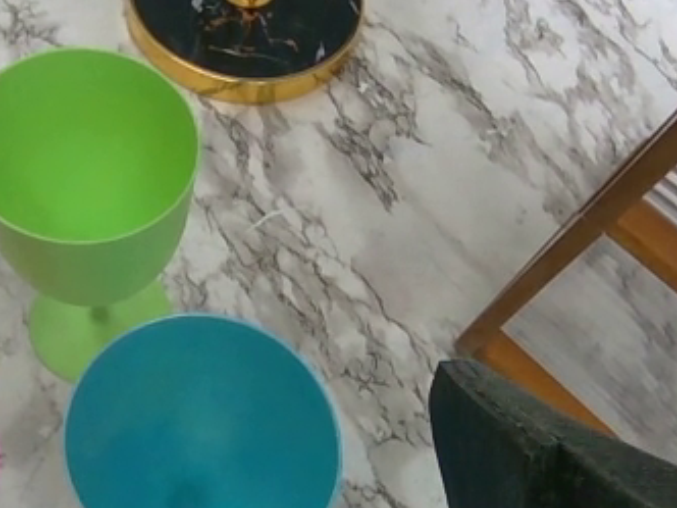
depth at the spot at pixel column 47, row 398 (centimetres) = 39.2
camera proximity the spot at pixel column 433, row 284 vs the spot at pixel column 245, row 411 = spot at pixel column 245, row 411
depth of the spot at pixel column 435, row 233 (centimetres) = 48.9
the spot at pixel column 133, row 113 observed depth (centimetres) = 30.7
the spot at pixel column 206, row 72 or the spot at pixel column 202, row 431 in front = spot at pixel column 202, row 431
